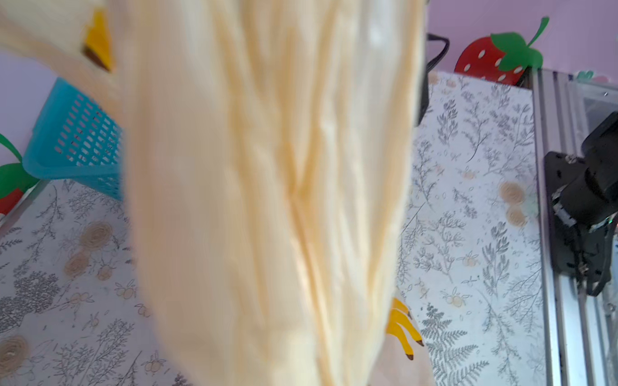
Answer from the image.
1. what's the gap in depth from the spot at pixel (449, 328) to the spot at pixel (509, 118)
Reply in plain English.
Close to 17.6 centimeters.
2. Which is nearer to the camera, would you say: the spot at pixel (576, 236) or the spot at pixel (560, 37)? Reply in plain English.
Pretty sure it's the spot at pixel (576, 236).
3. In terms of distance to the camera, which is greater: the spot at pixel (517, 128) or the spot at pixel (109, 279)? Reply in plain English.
I'd go with the spot at pixel (517, 128).
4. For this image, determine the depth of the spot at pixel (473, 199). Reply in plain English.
Close to 43.5 centimeters.
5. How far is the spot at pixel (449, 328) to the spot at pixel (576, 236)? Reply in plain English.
Around 22.3 centimeters.
